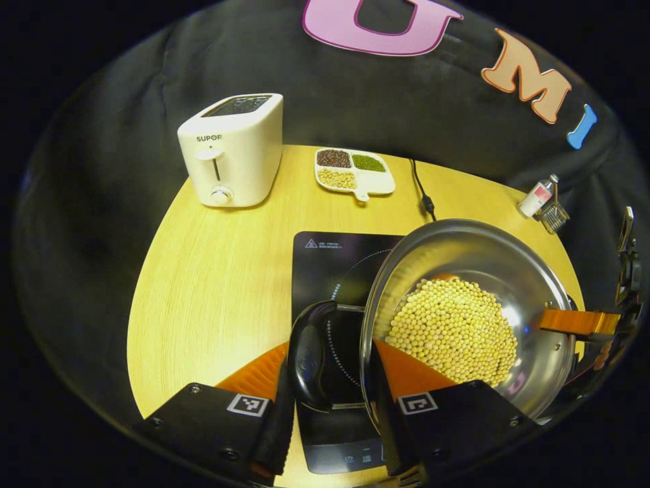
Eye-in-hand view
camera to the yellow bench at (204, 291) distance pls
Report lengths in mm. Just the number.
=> 245
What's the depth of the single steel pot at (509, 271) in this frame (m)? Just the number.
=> 0.187
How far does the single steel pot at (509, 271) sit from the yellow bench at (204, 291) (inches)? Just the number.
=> 15.1
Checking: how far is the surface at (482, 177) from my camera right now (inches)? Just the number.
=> 20.2
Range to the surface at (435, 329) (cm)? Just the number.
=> 17.7
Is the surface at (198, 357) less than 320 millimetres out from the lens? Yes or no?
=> yes
